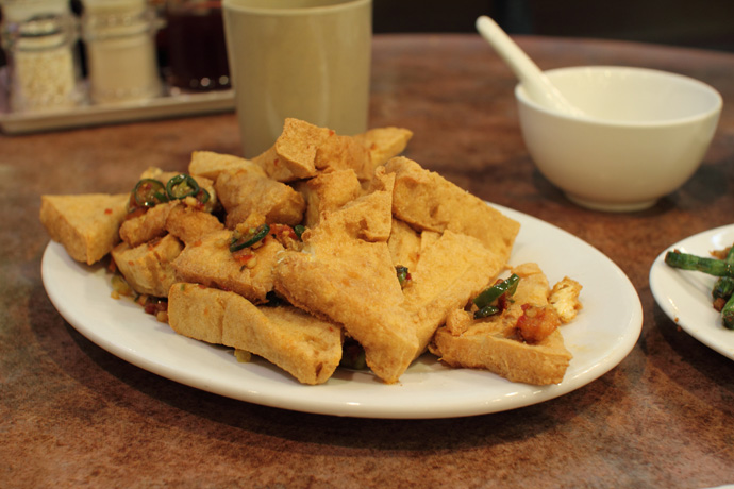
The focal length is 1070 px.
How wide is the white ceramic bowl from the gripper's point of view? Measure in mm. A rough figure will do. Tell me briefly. roughly 113 millimetres
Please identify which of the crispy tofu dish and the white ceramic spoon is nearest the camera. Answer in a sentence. That's the crispy tofu dish.
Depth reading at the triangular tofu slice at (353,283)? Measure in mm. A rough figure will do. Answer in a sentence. The camera is 438 millimetres from the triangular tofu slice at (353,283).
